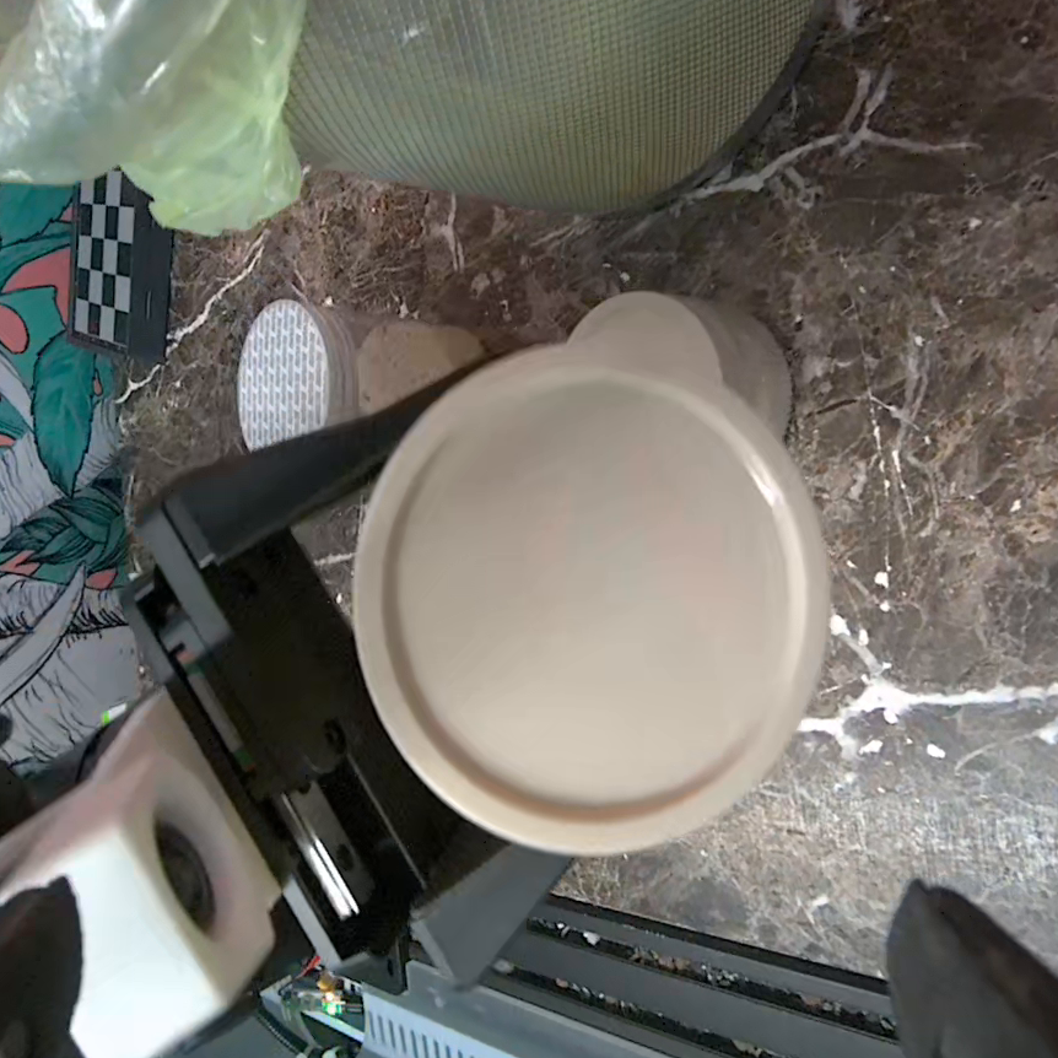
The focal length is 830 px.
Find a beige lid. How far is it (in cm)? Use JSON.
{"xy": [589, 550], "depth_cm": 14.1}
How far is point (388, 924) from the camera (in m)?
0.18
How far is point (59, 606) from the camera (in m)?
0.80
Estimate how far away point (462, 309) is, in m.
0.50
